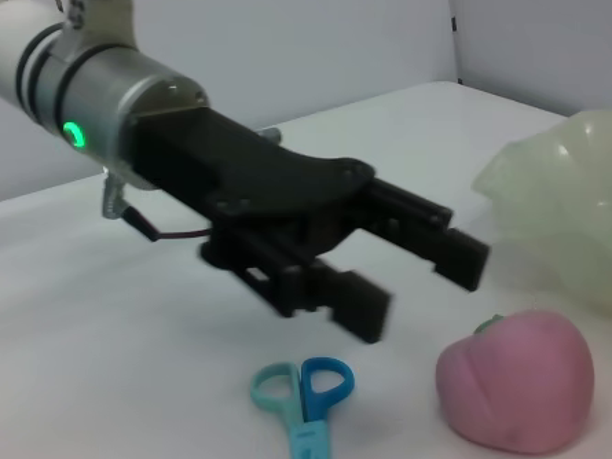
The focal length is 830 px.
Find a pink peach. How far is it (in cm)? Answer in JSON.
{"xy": [515, 381], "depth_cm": 34.2}
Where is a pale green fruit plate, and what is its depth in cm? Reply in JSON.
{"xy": [594, 193], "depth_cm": 53.2}
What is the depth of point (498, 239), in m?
0.541
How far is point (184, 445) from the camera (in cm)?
40.3
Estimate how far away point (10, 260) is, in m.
0.669
